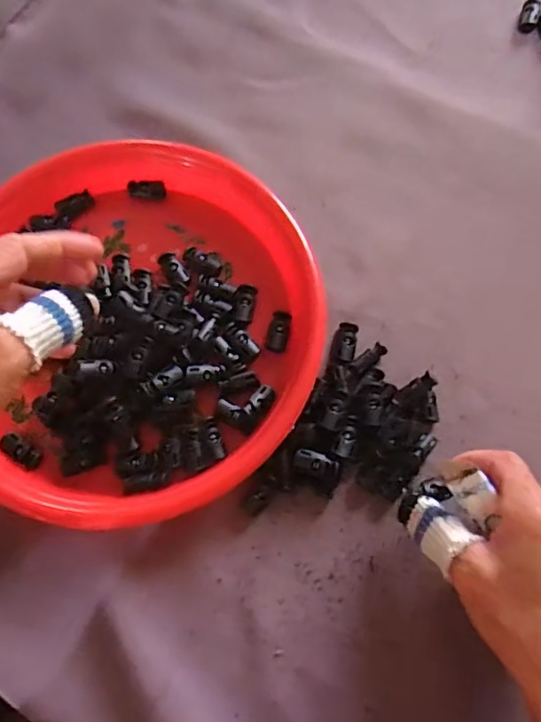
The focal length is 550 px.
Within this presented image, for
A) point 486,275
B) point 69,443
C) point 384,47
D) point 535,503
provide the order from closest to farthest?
point 535,503 → point 69,443 → point 486,275 → point 384,47

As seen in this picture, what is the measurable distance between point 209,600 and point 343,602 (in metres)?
0.079

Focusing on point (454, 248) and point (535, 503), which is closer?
point (535, 503)

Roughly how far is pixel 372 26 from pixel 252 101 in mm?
119

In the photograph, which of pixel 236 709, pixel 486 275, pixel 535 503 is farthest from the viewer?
pixel 486 275

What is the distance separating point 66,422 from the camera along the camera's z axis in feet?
1.141

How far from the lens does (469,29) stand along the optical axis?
17.40 inches

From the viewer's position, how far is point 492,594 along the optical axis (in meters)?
0.257

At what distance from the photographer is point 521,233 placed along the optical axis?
386 millimetres

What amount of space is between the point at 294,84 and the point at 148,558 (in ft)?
1.204

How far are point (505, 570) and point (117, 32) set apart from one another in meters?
0.467

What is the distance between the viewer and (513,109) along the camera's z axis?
0.418m

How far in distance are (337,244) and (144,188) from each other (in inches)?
5.81

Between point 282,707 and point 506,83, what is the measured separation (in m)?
0.461

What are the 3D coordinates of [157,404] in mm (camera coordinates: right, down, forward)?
(-70, 27, 339)

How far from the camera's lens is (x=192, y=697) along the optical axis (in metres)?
0.308

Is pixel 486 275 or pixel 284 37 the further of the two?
pixel 284 37

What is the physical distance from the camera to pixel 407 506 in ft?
0.991

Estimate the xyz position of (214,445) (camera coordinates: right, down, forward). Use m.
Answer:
(-0.035, 0.053, 0.344)

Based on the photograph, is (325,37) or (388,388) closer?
(388,388)

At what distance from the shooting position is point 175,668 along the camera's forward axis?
312 millimetres

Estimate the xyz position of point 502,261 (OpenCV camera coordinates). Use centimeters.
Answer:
(16.1, -6.9, 38.1)

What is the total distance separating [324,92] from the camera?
1.423ft
